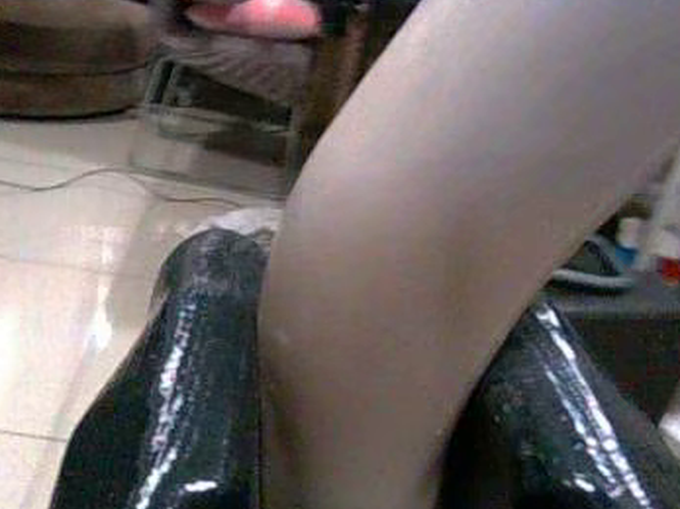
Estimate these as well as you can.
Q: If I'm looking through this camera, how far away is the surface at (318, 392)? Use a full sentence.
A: Measured from the camera, the surface at (318, 392) is 0.068m away.
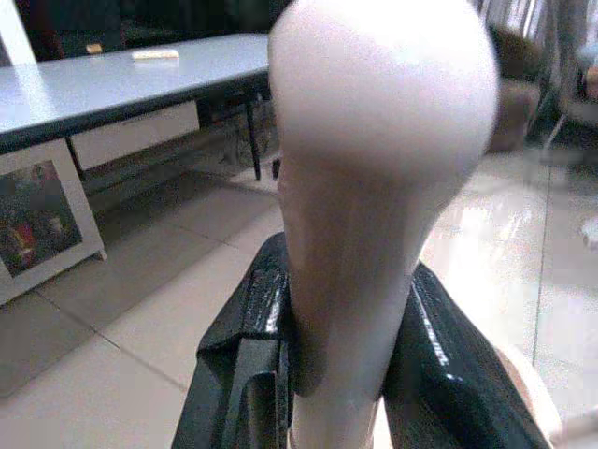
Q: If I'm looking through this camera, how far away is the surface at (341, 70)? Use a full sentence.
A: Measured from the camera, the surface at (341, 70) is 0.061m away.
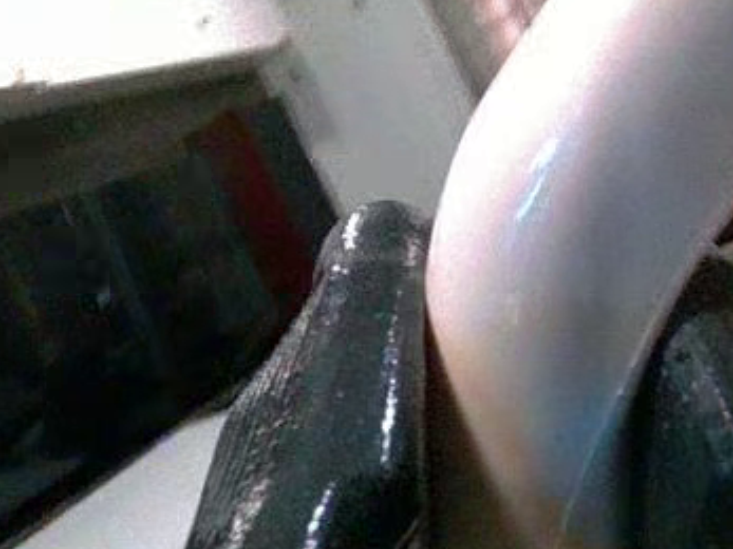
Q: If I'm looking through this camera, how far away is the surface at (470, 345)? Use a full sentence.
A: Measured from the camera, the surface at (470, 345) is 0.070m away.
